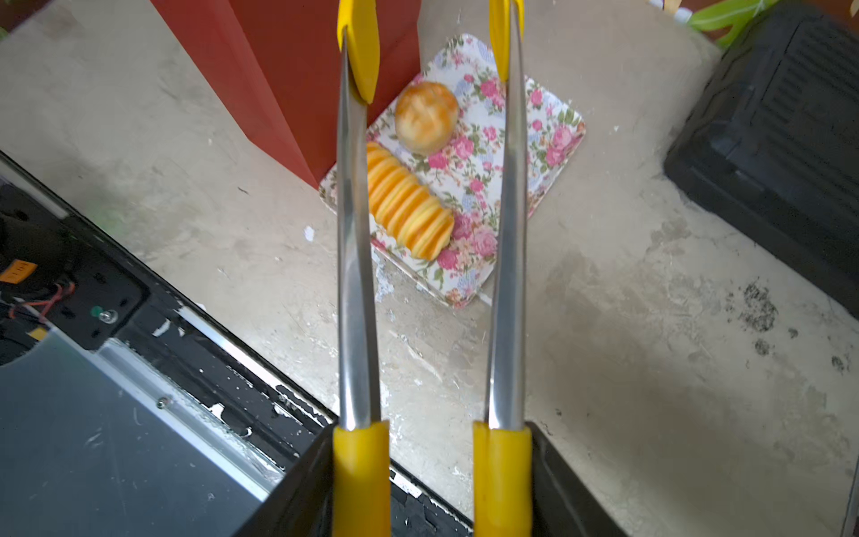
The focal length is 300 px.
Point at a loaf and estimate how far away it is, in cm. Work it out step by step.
Position in the image: (407, 209)
Opposite edges: (379, 224), (419, 182)
Apparent span = √((419 - 379)² + (224 - 182)²) = 58 px
True span ≈ 6.1 cm
Distance from the camera = focal length × true span / apparent span = 300 × 6.1 / 58 = 31.6 cm
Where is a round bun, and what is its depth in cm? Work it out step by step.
Position in the image: (427, 107)
Opposite edges: (395, 110), (455, 125)
Apparent span = √((455 - 395)² + (125 - 110)²) = 62 px
True span ≈ 6.9 cm
Distance from the camera = focal length × true span / apparent span = 300 × 6.9 / 62 = 33.4 cm
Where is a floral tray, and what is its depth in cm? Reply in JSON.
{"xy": [461, 172], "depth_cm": 37.6}
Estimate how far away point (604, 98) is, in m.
0.422
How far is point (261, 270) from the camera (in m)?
0.334
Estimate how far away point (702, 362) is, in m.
0.350
